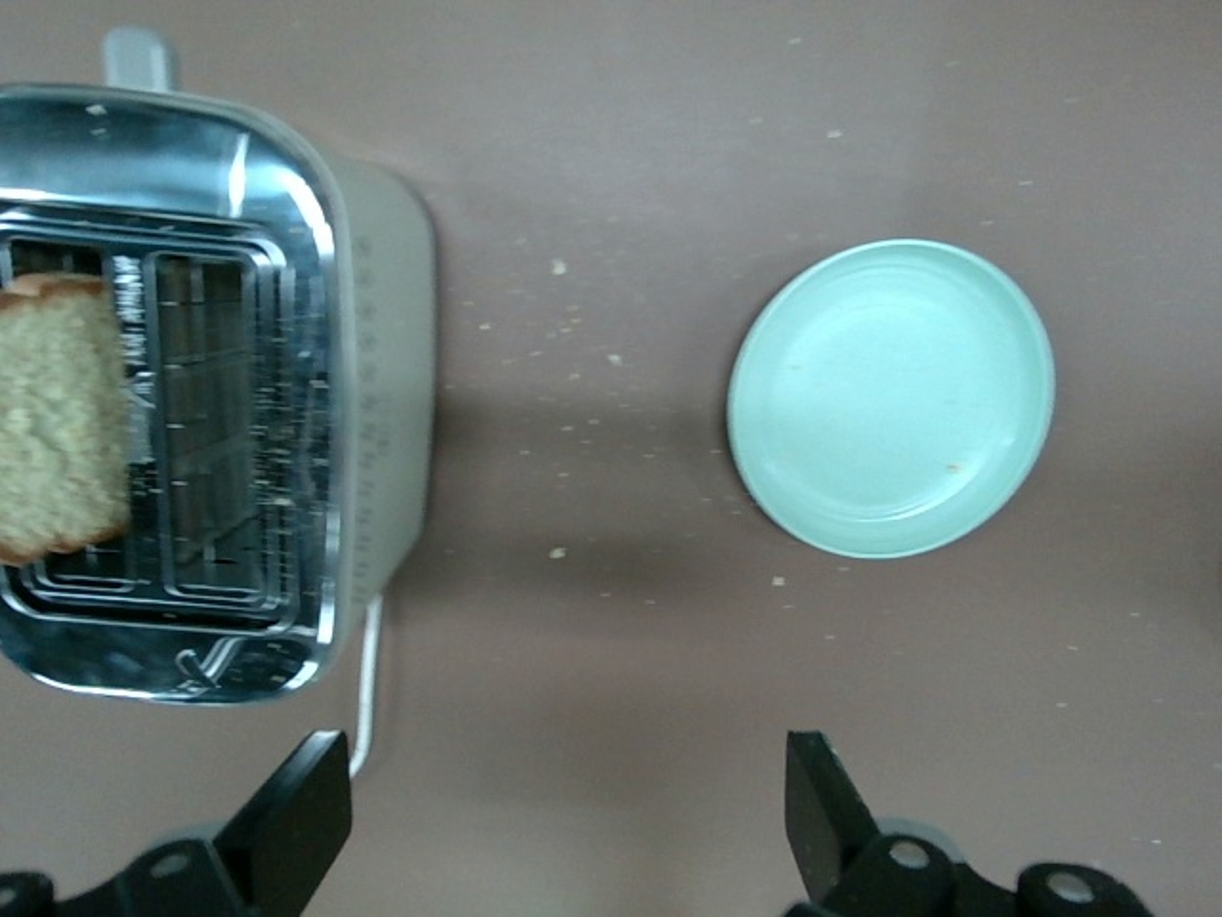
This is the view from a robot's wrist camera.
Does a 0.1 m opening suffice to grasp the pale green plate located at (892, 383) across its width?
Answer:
No.
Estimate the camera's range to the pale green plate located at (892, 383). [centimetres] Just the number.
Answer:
46.3
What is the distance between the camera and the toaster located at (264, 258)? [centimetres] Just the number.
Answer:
27.0
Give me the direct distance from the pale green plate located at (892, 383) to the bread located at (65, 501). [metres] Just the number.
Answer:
0.431
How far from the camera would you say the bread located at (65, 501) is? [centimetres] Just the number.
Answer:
28.3
